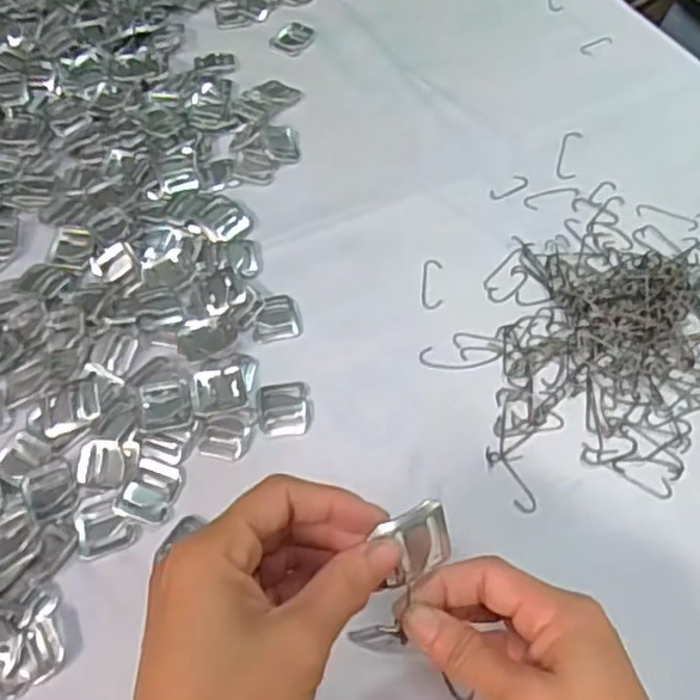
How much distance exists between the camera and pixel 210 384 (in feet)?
1.425

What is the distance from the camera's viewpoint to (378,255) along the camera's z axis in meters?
0.494

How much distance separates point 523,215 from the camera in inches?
20.08

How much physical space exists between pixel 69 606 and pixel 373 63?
478 millimetres

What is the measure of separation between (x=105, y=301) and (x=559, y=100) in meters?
0.387

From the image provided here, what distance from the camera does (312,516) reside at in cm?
26.0

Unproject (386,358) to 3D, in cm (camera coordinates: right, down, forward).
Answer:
(2.3, 0.6, 44.9)

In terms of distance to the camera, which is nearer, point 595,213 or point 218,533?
point 218,533

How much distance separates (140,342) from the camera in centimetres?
45.2

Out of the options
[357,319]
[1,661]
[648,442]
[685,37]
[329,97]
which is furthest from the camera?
[685,37]

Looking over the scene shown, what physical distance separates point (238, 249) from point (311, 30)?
26.4 centimetres

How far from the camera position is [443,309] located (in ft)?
1.530

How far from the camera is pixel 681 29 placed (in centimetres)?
147.2

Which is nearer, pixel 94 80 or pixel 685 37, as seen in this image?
pixel 94 80

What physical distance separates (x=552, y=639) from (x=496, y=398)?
0.186 m

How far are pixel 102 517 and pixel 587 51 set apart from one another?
1.748ft

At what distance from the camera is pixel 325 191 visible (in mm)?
533

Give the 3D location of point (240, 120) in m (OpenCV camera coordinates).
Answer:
(-0.088, -0.184, 0.572)

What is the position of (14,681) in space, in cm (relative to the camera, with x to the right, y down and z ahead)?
(-16.3, 16.1, 34.7)

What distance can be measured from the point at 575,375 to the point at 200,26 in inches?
18.17

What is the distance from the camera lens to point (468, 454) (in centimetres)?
41.0

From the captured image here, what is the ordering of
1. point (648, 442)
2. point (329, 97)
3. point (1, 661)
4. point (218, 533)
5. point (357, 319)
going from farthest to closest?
point (329, 97)
point (357, 319)
point (648, 442)
point (1, 661)
point (218, 533)

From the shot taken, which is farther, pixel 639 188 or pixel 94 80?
pixel 94 80
